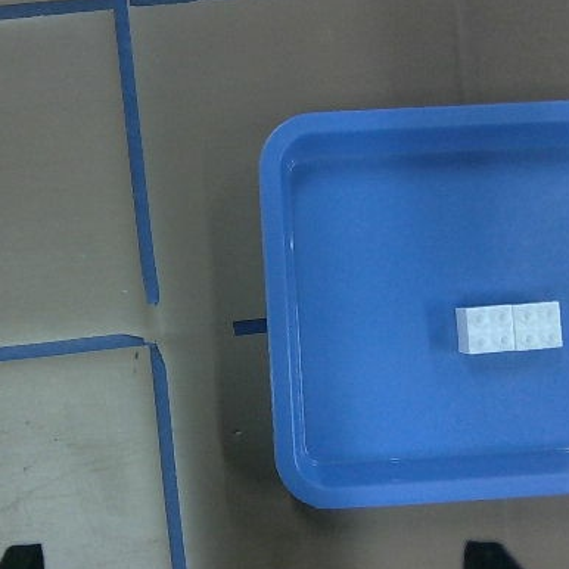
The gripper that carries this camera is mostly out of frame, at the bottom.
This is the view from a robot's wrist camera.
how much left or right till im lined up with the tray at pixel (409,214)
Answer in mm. right: 134 mm
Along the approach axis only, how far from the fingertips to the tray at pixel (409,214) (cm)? roughly 33.8 cm
